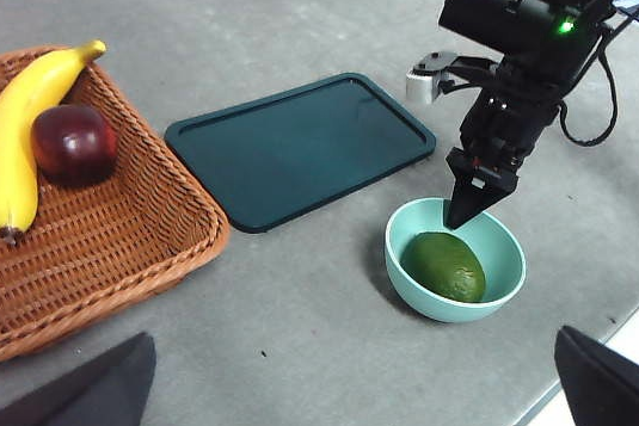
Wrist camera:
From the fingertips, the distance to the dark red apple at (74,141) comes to 15.8 in.
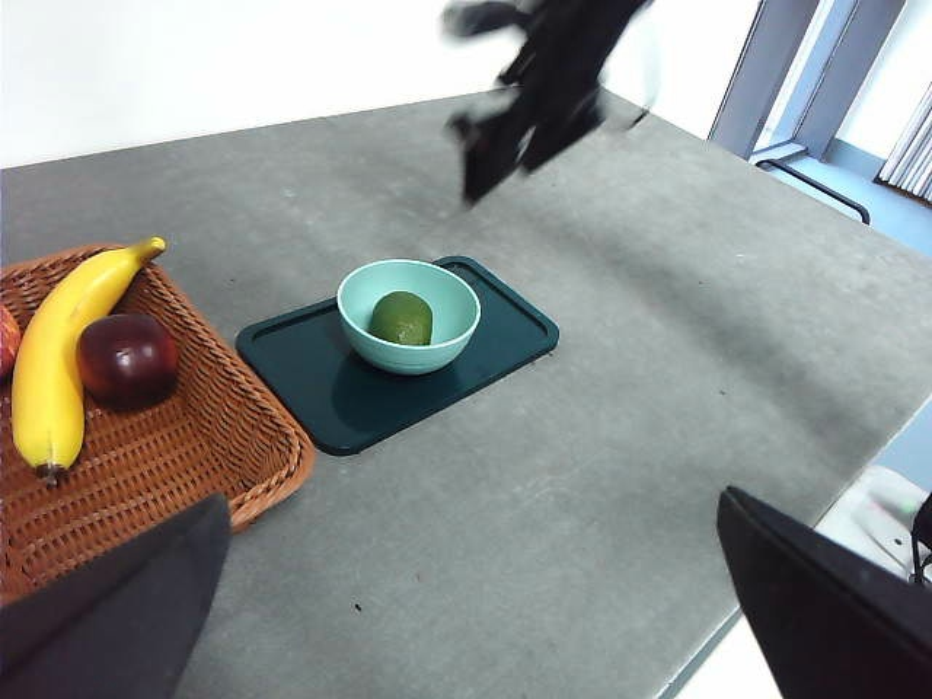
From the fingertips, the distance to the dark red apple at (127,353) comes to 16.1 in.
